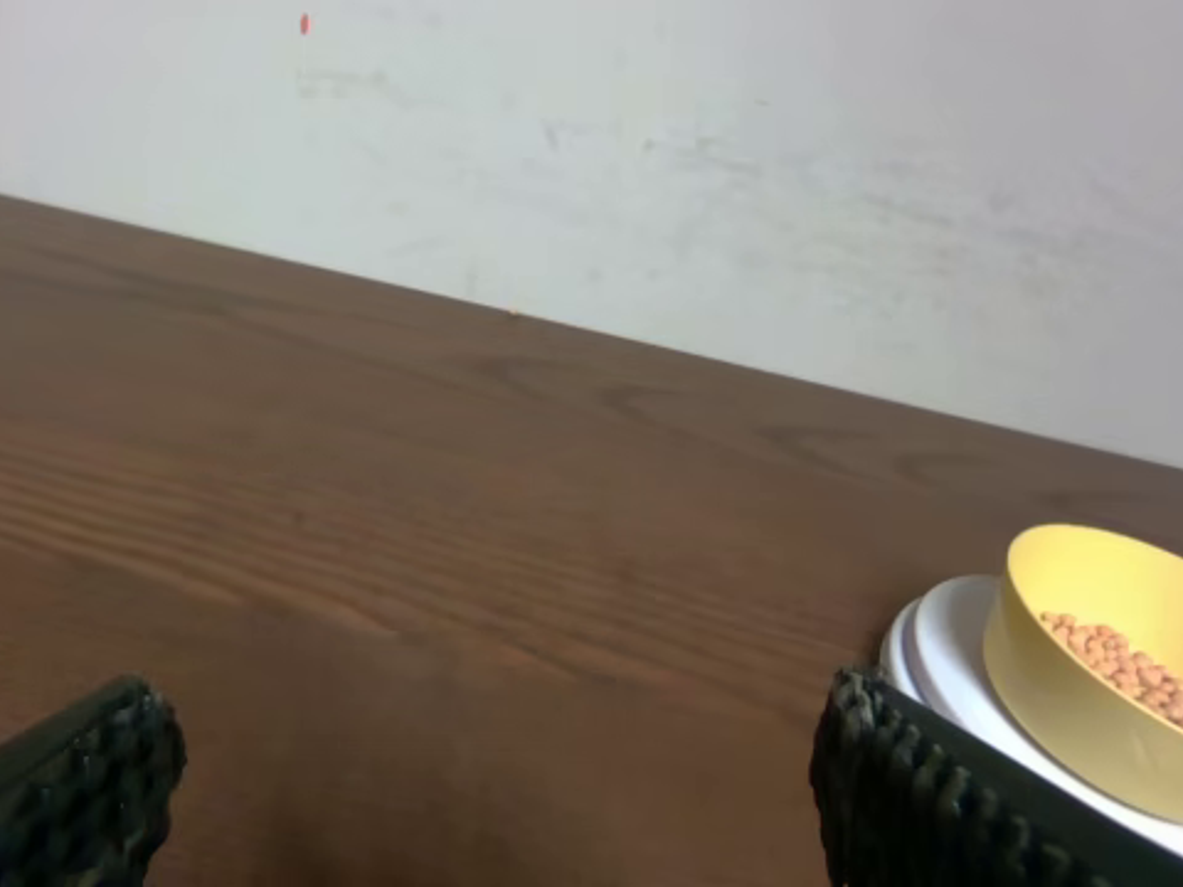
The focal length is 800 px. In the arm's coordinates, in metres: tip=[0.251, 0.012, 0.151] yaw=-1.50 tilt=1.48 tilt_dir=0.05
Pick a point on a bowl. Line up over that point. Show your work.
Bowl: pixel (1093, 575)
Going straight down, the gripper lands: below the picture
Error right in the picture ≈ 0.278 m
Error up in the picture ≈ 0.196 m
Picture right, in the arm's axes = (cos(yaw), sin(yaw)) = (cos(-1.50), sin(-1.50)) = (0.071, -0.997)
Picture up, in the arm's axes = (-sin(yaw), cos(yaw)) = (0.997, 0.071)
Move = error right × picture right + error up × picture up = 0.278 × (0.071, -0.997) + 0.196 × (0.997, 0.071) = (0.215, -0.263) m
Goal = tip + move = (0.251, 0.012) + (0.215, -0.263) = (0.466, -0.251) m
Distance to move = √(0.215² + (-0.263)²) = 0.340 m
Lined up before moving (within 0.02 m)? 0.340 ≥ 0.02, so no
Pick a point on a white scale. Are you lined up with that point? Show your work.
White scale: pixel (932, 661)
Going straight down, the gripper lands: below the picture
Error right in the picture ≈ 0.203 m
Error up in the picture ≈ 0.163 m
Picture right, in the arm's axes = (cos(yaw), sin(yaw)) = (cos(-1.50), sin(-1.50)) = (0.071, -0.997)
Picture up, in the arm's axes = (-sin(yaw), cos(yaw)) = (0.997, 0.071)
Move = error right × picture right + error up × picture up = 0.203 × (0.071, -0.997) + 0.163 × (0.997, 0.071) = (0.177, -0.191) m
Goal = tip + move = (0.251, 0.012) + (0.177, -0.191) = (0.428, -0.179) m
Distance to move = √(0.177² + (-0.191)²) = 0.260 m
Lined up (within 0.02 m)? 0.260 ≥ 0.02, so no
